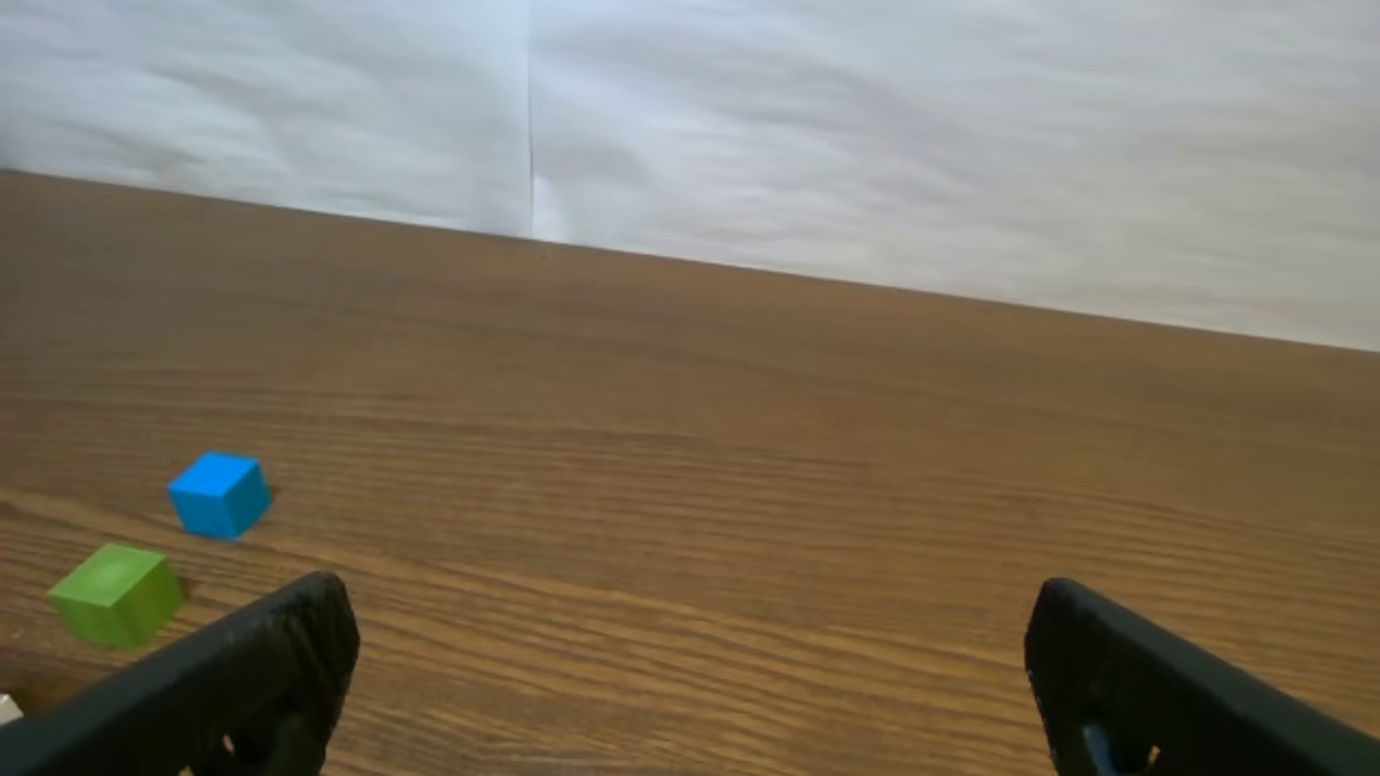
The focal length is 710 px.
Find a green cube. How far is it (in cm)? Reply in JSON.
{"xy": [117, 596], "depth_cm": 25.8}
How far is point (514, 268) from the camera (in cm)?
59.2
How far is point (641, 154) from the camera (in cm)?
59.2
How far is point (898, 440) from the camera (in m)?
0.429
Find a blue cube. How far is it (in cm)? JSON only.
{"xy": [218, 492], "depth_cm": 31.3}
